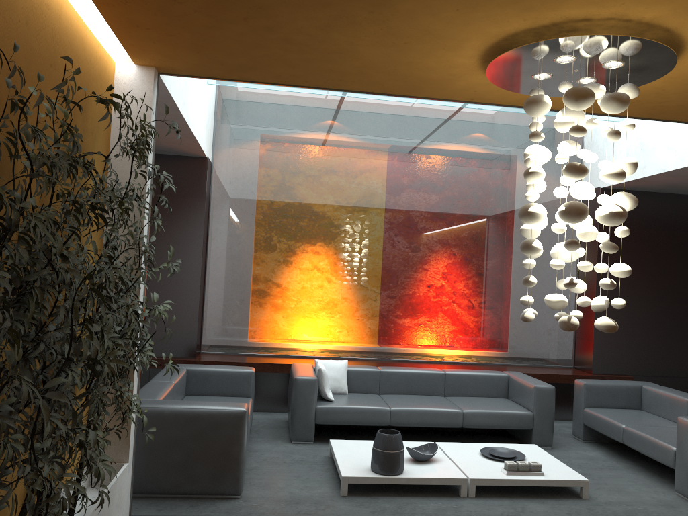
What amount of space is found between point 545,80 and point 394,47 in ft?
3.15

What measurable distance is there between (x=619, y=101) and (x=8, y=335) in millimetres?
2941

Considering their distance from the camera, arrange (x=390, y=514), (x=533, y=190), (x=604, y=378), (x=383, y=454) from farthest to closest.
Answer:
1. (x=604, y=378)
2. (x=383, y=454)
3. (x=390, y=514)
4. (x=533, y=190)

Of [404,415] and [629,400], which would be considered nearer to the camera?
[404,415]

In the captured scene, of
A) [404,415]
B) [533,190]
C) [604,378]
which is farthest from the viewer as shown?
[604,378]

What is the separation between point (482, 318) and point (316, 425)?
274 centimetres

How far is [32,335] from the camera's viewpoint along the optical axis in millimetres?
2064

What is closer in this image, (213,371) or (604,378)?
(213,371)

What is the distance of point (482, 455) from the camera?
5326 mm

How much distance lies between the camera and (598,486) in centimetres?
514

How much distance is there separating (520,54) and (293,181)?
4.78 m

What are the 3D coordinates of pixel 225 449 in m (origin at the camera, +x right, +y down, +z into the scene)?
(-0.87, 1.41, 4.37)

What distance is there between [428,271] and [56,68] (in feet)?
18.7

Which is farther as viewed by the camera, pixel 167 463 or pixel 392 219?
pixel 392 219

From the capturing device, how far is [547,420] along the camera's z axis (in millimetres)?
6188

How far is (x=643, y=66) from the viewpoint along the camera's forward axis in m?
3.27

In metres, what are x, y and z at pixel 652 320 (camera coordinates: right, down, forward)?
(4.00, 0.81, 7.74)

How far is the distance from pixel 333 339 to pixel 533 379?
2.52 meters

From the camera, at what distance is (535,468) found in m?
4.87

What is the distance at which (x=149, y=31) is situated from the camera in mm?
3341

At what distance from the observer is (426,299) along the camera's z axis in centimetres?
788

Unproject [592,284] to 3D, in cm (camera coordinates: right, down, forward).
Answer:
(323, 35, 776)

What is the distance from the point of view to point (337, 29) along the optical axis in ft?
10.4
